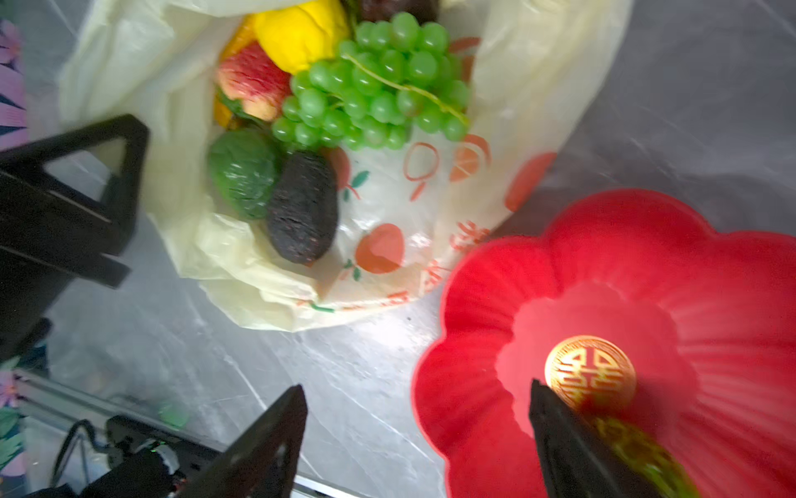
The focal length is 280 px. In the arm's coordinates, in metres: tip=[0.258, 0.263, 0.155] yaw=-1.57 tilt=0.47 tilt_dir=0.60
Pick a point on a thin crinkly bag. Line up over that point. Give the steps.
Thin crinkly bag: at (424, 199)
Going straight down, the gripper lands at: (452, 310)
Offset right in the picture ≈ -0.030 m
Offset up in the picture ≈ 0.074 m
Picture right, in the arm's axes = (cos(yaw), sin(yaw)) = (cos(-1.57), sin(-1.57)) = (0.001, -1.000)
Picture up, in the arm's axes = (-sin(yaw), cos(yaw)) = (1.000, 0.001)
Move = offset right × picture right + offset up × picture up = -0.030 × (0.001, -1.000) + 0.074 × (1.000, 0.001) = (0.074, 0.030) m
Target = tip + move = (0.258, 0.263) + (0.074, 0.030) = (0.332, 0.293) m
Distance to move = √(0.074² + 0.030²) = 0.080 m
Lined up before the move (within 0.02 m)? 0.080 ≥ 0.02, so no
